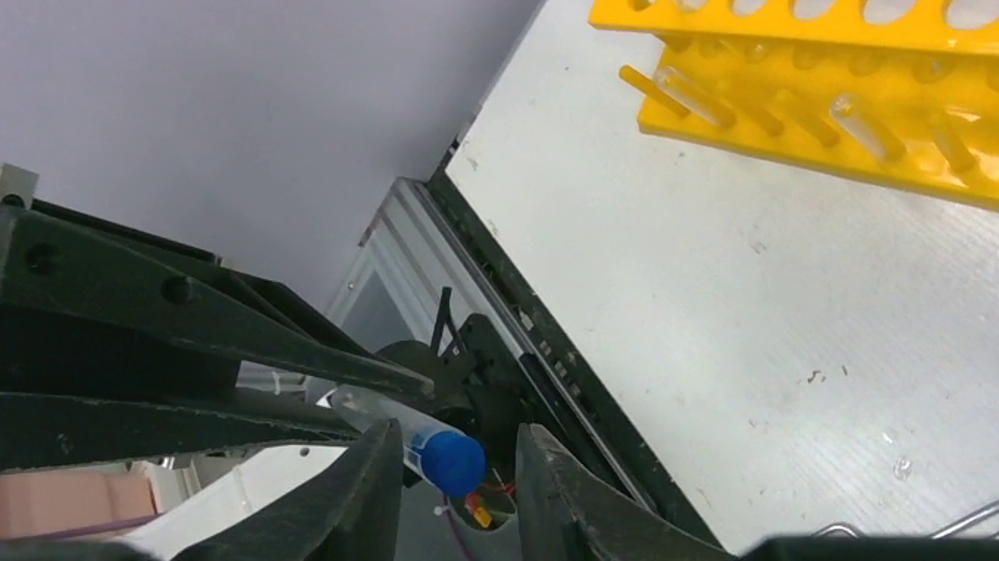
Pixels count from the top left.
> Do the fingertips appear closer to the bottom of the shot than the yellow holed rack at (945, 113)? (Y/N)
Y.
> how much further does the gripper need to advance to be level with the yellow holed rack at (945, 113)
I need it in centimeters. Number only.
20.1
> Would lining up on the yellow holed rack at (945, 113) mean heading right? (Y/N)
Y.
